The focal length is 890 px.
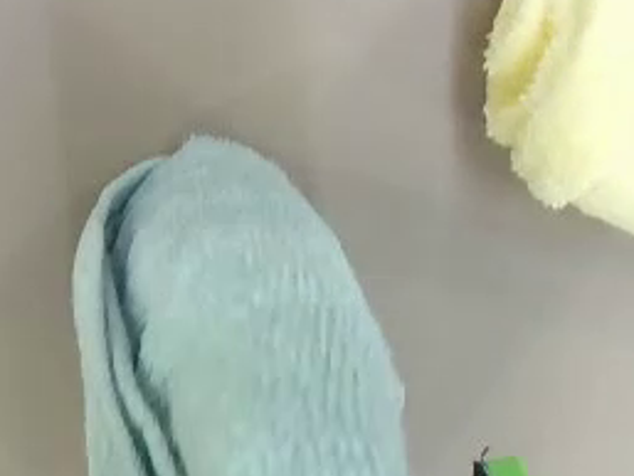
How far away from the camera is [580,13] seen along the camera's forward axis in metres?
0.207

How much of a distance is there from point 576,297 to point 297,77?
0.401 ft

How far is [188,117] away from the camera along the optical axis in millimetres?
266

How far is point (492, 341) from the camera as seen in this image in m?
0.303

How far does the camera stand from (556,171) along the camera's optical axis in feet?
0.731

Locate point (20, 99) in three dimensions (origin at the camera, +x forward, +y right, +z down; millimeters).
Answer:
(257, -88, -42)

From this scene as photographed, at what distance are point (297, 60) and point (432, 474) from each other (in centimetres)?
15.6

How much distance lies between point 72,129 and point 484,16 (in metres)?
0.131

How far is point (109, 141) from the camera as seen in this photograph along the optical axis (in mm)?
265

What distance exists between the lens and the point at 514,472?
132 millimetres

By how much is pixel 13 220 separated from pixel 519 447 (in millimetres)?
196

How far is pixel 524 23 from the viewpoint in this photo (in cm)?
22.2

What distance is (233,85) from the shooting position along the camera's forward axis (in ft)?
0.868

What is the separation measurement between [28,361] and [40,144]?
0.075m

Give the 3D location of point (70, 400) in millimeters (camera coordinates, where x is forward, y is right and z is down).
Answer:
(292, -83, 56)

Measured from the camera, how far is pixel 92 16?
25.2cm

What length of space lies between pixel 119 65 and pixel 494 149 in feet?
0.392

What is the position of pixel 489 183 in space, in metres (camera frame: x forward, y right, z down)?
(0.284, 0.056, -0.017)
